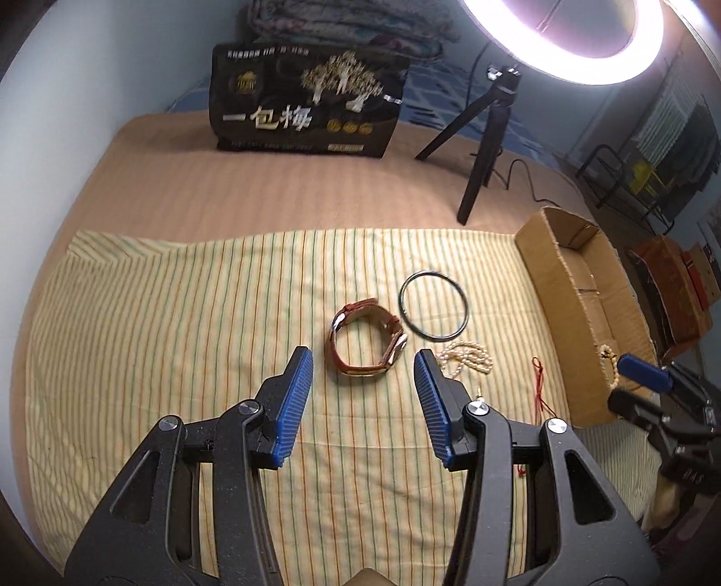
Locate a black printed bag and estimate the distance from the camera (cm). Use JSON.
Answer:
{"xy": [306, 103], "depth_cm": 27.5}

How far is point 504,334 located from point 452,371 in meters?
0.074

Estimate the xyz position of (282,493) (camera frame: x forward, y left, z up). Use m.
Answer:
(0.144, 0.053, -0.142)

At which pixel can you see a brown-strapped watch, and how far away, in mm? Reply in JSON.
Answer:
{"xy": [343, 361], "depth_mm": 204}

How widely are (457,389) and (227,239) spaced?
227mm

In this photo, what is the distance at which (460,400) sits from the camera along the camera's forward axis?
8.0cm

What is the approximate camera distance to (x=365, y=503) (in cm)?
15.0

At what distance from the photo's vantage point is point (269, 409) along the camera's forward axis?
0.072m

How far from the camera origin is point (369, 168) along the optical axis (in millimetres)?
336

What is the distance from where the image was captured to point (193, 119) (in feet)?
1.079

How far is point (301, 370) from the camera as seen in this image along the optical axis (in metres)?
0.096

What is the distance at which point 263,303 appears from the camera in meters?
0.212

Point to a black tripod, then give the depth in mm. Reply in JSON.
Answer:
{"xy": [477, 180], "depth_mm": 296}

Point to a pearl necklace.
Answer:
(467,358)

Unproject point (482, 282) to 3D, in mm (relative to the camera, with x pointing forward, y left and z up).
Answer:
(271, -127, 2)

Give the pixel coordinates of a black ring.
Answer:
(402,299)

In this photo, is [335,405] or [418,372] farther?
[335,405]

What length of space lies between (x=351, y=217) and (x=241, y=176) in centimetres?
14.0

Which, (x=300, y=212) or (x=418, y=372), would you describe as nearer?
(x=418, y=372)

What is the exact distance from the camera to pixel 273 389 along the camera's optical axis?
0.267ft

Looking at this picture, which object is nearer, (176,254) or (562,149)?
(176,254)

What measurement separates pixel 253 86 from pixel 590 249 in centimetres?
51.9
